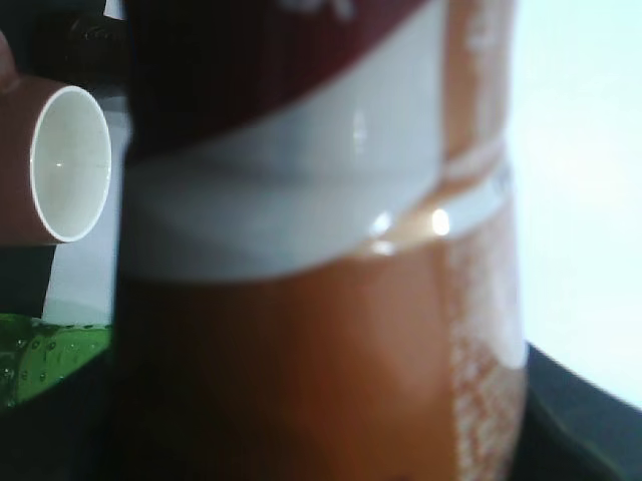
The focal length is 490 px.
Query: the depth at the point at x=48, y=22 (millimetres)? Format: JSON
Result: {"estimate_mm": 316}
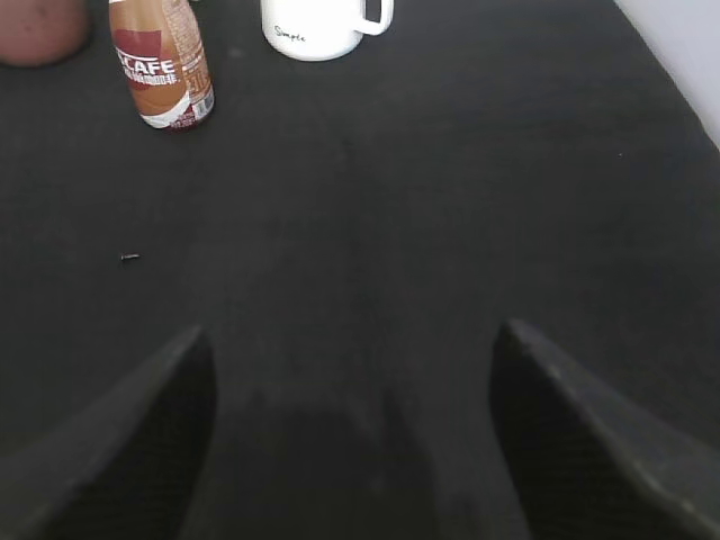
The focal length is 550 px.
Query: the depth at the point at x=620, y=461 (millimetres)? Format: JSON
Result: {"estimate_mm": 68}
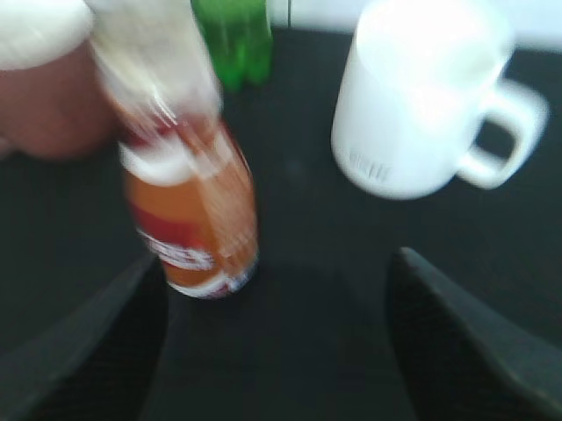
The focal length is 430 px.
Query: the depth at the point at x=394, y=367 (millimetres)? Format: JSON
Result: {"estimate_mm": 222}
